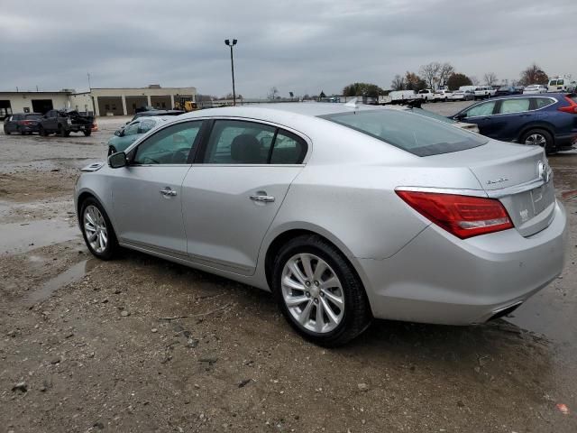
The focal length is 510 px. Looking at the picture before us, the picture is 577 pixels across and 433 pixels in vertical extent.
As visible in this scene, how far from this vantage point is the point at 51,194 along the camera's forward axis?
1040cm

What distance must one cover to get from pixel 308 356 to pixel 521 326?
5.28ft

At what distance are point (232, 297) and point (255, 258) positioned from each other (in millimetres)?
830

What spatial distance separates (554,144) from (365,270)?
11607 mm

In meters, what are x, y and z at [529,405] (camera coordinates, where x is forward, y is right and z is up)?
(2.74, 1.30, -1.02)

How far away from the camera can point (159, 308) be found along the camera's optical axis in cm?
416

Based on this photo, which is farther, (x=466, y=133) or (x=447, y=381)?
(x=466, y=133)

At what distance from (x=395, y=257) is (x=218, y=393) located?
1.29 meters

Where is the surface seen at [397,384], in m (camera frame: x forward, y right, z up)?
(2.98, 0.64, -0.99)

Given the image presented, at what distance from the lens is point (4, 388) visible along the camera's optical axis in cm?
306

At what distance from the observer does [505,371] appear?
10.1 ft

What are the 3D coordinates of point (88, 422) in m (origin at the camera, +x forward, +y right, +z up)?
(2.71, -1.07, -1.10)

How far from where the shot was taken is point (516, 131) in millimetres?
13023

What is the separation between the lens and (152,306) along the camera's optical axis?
420 centimetres

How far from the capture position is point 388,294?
2.95 metres

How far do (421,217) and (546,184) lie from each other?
1112 millimetres

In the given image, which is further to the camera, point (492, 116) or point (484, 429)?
point (492, 116)

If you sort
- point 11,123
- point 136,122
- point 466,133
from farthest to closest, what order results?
point 11,123 → point 136,122 → point 466,133

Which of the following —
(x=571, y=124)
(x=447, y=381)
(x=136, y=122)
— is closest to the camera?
(x=447, y=381)

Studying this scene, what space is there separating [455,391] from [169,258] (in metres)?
2.64

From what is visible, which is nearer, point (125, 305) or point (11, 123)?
point (125, 305)

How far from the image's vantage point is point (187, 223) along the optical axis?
4098mm

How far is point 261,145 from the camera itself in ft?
12.1
